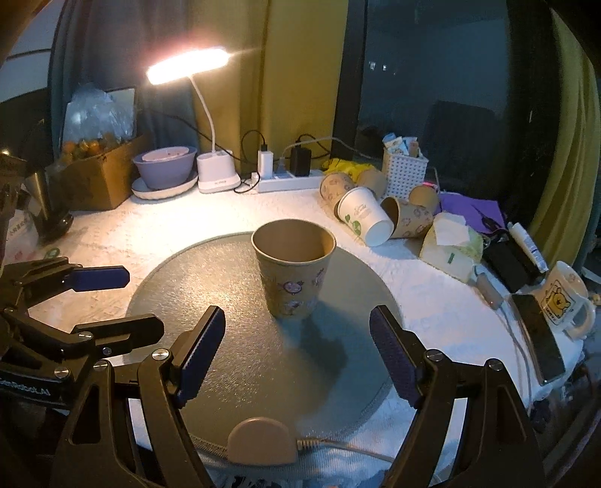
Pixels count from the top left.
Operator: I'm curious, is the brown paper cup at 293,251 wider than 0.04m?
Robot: Yes
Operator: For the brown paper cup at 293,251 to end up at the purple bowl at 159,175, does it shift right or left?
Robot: left
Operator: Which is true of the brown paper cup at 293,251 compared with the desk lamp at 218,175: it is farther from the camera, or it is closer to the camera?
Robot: closer
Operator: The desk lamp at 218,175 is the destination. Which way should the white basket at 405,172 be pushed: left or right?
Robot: left
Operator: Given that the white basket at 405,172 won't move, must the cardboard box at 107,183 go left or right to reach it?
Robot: right
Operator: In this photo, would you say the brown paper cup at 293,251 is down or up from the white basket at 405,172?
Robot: down
